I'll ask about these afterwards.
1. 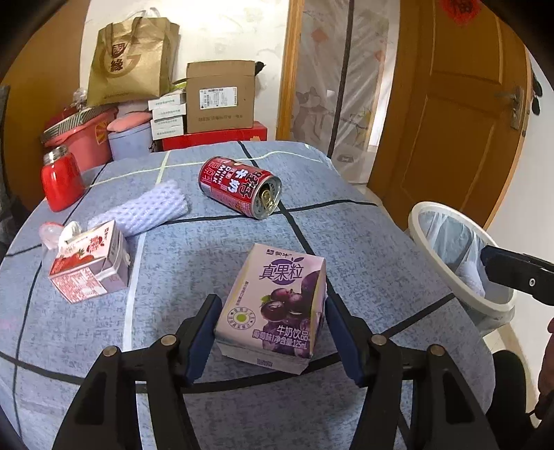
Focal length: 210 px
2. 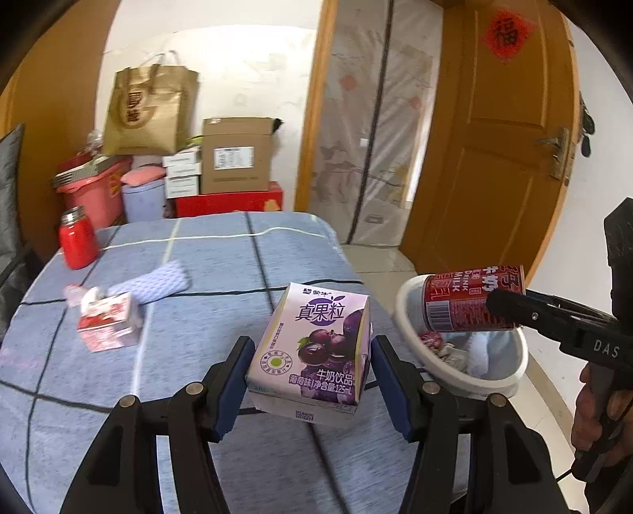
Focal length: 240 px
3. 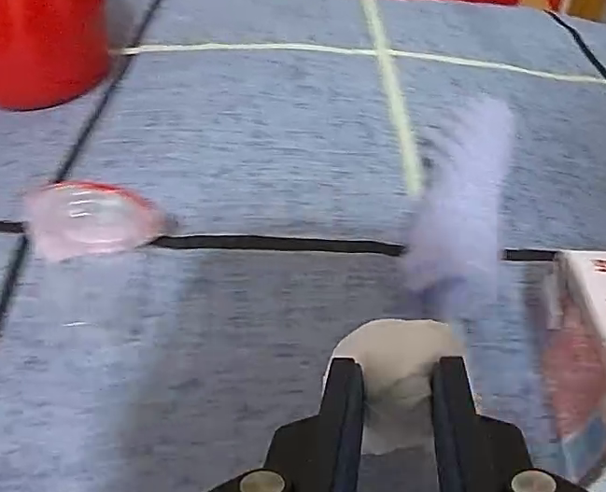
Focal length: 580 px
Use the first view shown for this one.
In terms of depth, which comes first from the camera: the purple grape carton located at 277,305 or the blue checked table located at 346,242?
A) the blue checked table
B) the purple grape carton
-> B
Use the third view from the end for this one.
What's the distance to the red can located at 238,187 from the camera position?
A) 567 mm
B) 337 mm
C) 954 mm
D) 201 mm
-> D
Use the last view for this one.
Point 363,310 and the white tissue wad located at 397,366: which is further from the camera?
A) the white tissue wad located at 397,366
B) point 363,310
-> B
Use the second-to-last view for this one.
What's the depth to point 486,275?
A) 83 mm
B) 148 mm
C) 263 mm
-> B
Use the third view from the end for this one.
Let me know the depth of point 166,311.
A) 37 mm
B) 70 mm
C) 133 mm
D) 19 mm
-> C
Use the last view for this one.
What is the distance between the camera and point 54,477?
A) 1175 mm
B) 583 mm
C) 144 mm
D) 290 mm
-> C
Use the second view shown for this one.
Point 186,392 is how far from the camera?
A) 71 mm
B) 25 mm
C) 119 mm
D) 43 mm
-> A
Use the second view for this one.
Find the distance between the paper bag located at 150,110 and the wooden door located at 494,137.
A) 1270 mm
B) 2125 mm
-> A
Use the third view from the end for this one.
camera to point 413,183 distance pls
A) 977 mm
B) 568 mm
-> A
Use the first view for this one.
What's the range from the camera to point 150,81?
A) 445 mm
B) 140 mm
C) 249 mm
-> A
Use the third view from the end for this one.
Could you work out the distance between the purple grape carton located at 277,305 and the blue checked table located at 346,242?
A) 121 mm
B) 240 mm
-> A
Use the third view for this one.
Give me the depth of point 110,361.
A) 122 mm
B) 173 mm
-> B
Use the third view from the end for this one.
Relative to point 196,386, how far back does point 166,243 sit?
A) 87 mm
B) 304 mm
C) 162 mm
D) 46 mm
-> A
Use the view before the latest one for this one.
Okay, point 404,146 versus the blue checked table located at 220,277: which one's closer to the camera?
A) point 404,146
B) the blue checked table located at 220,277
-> B
